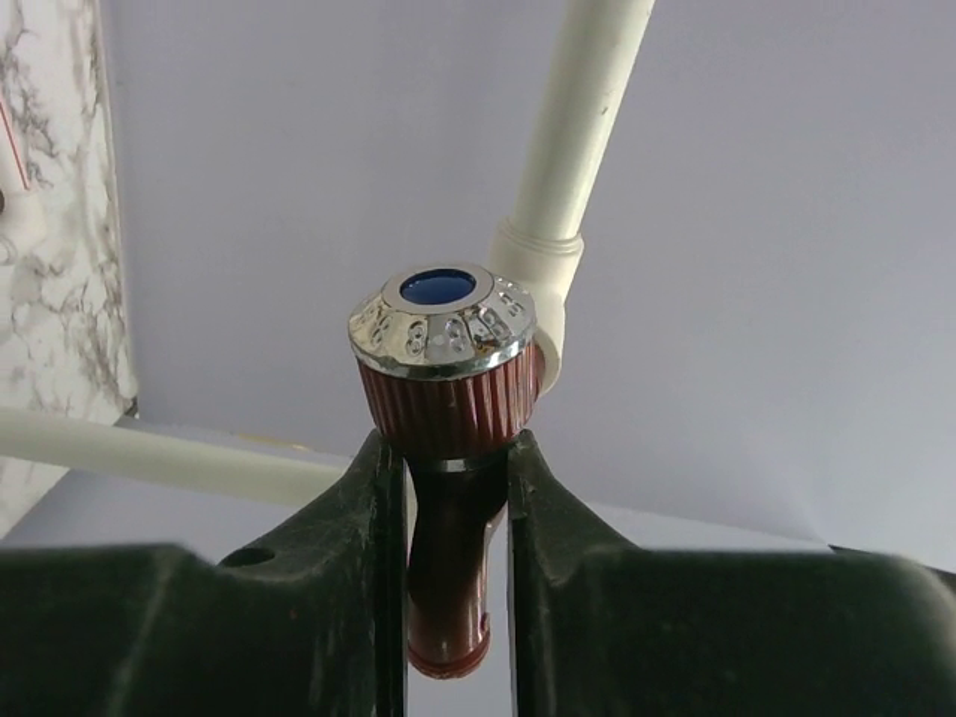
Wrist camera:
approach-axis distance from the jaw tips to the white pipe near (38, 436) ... 0.082 m
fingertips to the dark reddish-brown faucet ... 0.046 m
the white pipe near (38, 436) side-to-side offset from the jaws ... Left by 0.222 m
